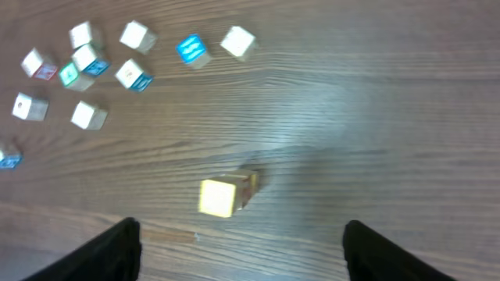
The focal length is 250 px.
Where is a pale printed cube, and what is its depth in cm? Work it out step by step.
Pixel: (39, 66)
Opposite edges: (29, 76), (48, 57)
Span in the image = √((48 - 29)² + (76 - 57)²) = 27 px
True span ≈ 4.3 cm
Depth = focal length × true span / span in the image = 250 × 4.3 / 27 = 39.8 cm
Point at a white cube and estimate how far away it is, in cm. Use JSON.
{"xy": [89, 116], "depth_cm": 37.2}
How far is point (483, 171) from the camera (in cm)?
28.2
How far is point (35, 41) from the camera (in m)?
0.438
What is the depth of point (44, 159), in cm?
42.8
